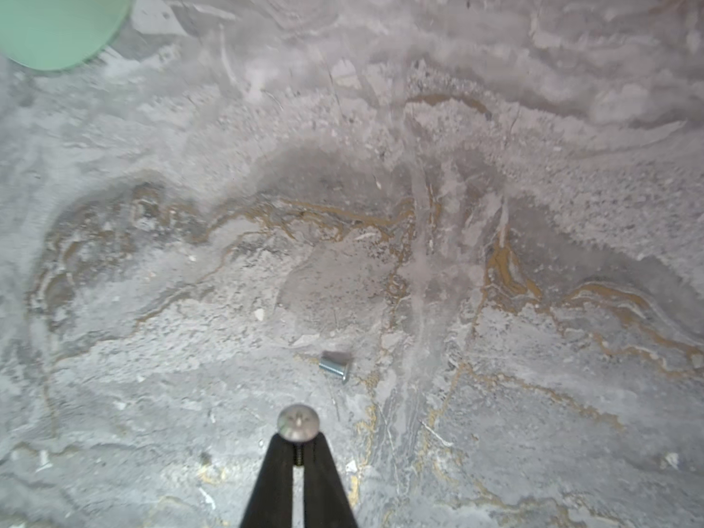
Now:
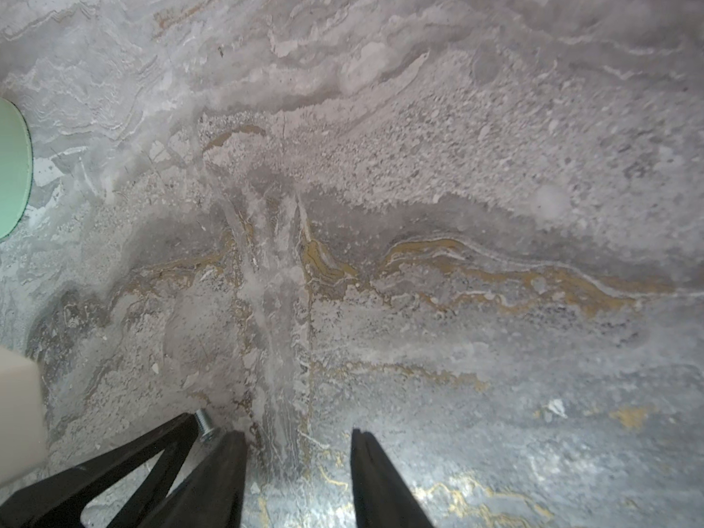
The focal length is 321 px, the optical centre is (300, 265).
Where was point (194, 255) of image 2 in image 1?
[355, 209]
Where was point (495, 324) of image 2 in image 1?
[649, 380]
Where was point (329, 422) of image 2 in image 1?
[460, 423]
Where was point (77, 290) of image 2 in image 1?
[164, 188]
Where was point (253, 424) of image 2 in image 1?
[372, 404]
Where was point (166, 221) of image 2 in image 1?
[330, 158]
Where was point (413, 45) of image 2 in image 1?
[673, 108]
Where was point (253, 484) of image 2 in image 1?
[351, 462]
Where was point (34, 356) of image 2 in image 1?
[62, 245]
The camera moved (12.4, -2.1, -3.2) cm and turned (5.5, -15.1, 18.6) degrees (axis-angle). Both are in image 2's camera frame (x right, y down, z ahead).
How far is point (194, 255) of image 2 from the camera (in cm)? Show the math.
Same point in image 1: (355, 209)
Lens distortion: small
Corrected for the turn = (355, 209) rotated by (-5.5, 15.1, -18.6) degrees = (427, 207)
Shift in x = 427 - 194 = 233 px
Pixels from centre = 427 - 300 = 127 px
Depth = (focal length × move right - pixels from centre × move ahead) / shift = (321 × 12.4 - 127 × (-3.2)) / 233 = (3980.4 - (-406.4)) / 233 = 4386.8 / 233 = 18.8 cm
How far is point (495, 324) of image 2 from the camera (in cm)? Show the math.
Same point in image 1: (649, 380)
Lens distortion: small, but non-square pixels can throw off triangulation
Depth ≈ 12.9 cm
